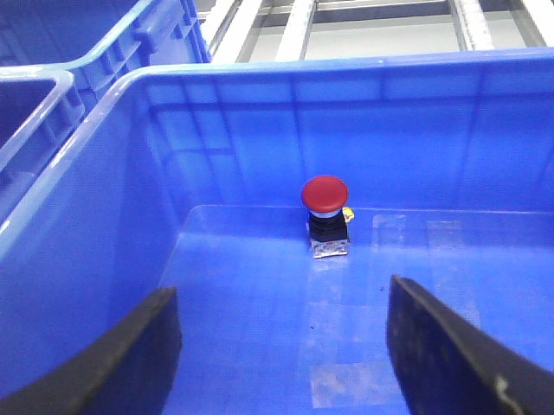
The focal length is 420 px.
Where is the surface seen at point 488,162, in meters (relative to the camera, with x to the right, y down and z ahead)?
(0.171, -0.030, 0.352)

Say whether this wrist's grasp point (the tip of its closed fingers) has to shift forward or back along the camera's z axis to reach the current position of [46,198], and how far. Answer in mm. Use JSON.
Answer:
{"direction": "forward", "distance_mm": 139}

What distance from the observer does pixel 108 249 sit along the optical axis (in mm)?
315

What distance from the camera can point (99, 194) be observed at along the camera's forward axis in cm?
30.5

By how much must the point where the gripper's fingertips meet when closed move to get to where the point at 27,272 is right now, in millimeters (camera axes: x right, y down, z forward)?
(-144, 10, 125)

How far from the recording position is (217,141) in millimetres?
384

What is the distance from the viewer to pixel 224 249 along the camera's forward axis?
408mm

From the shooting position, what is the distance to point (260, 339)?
341 mm

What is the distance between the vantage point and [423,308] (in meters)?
0.10

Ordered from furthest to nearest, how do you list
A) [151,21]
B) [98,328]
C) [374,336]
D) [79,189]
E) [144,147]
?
[151,21], [144,147], [374,336], [98,328], [79,189]

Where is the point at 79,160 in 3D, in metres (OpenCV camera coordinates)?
(-0.134, -0.025, 0.284)

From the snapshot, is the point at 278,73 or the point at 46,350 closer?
the point at 46,350

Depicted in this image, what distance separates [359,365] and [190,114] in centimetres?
24.4

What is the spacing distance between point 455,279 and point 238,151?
0.22m

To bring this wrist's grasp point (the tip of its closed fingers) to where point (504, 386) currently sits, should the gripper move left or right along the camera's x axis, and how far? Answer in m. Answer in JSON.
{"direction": "right", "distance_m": 0.034}

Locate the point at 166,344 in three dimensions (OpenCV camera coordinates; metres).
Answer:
(-0.028, 0.036, 0.105)

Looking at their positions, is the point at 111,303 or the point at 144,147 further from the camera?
the point at 144,147

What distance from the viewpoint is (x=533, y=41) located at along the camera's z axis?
623mm

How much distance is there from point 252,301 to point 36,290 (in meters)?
0.17

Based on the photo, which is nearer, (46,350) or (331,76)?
(46,350)

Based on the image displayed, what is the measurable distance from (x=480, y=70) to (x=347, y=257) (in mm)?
184

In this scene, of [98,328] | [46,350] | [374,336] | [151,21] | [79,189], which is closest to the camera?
[46,350]

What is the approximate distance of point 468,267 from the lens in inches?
14.10

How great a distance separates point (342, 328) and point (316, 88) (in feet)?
0.62

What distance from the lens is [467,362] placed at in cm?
7.5

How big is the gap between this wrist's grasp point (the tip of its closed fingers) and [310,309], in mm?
245

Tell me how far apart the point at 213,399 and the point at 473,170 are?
0.28m
